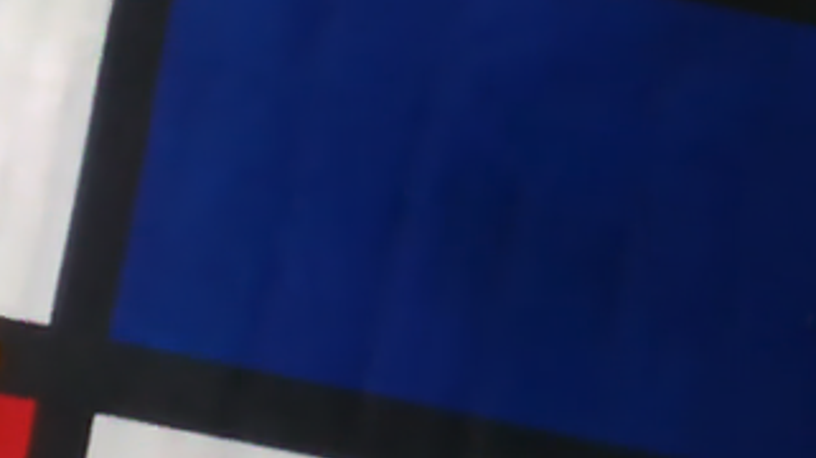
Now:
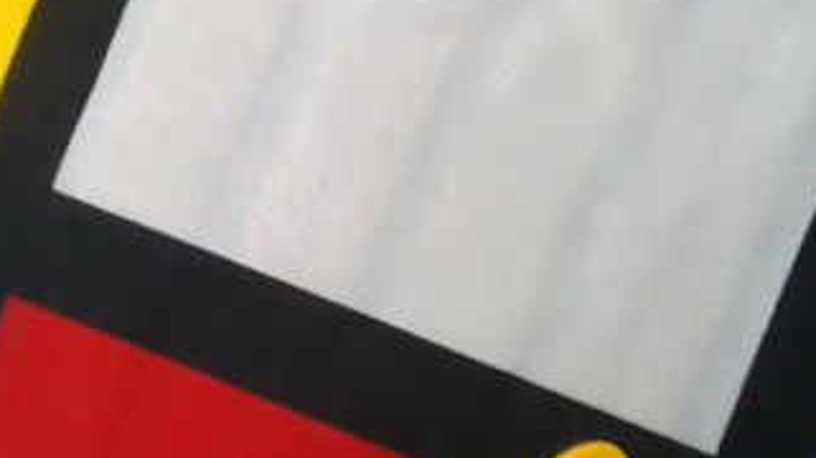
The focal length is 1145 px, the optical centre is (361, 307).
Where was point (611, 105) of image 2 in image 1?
out of view
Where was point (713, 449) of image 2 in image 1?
[46, 320]
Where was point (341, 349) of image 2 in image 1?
out of view
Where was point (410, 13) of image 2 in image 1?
out of view
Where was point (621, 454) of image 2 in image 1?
out of view
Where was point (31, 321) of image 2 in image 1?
out of view
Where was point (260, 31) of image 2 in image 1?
out of view
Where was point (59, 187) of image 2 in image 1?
out of view
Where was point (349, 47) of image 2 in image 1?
out of view
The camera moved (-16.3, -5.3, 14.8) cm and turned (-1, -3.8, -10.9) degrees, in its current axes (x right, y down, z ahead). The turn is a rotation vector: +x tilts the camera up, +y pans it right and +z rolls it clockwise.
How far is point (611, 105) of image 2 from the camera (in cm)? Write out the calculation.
Match in image 1: out of view, so can't triangulate
Depth by eye ≈ 26.6 cm
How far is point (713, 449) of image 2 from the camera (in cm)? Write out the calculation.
Match in image 1: (46, 320)
Lens distortion: small
Without the rotation = (46, 320) rotated by (1, 3.8, 10.9) degrees = (131, 248)
Parallax in x = 131 - 713 = -582 px
Pixels from centre = 131 - 361 = -230 px
Depth = (focal length · move right - pixels from centre · move ahead) / parallax = (1145 · (-16.3) - (-230) · 14.8) / (-582) = (-18663.5 - (-3404)) / (-582) = -15259.5 / (-582) = 26.2 cm
